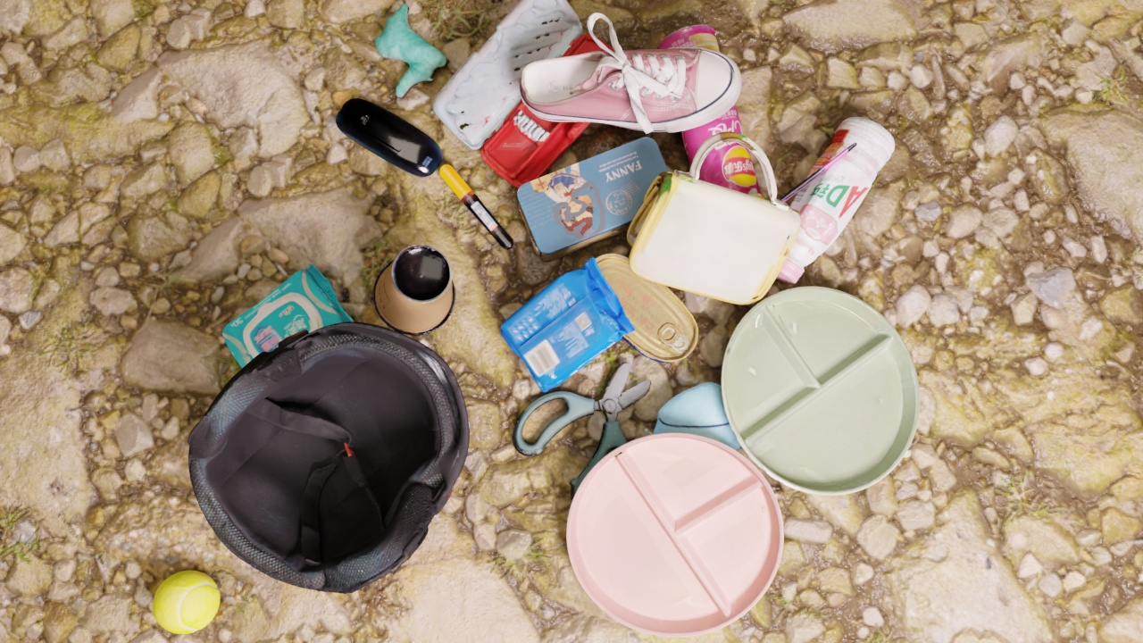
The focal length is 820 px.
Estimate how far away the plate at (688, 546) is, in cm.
87.9
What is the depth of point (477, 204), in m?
0.94
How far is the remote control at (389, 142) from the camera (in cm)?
95.5
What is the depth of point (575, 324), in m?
0.86
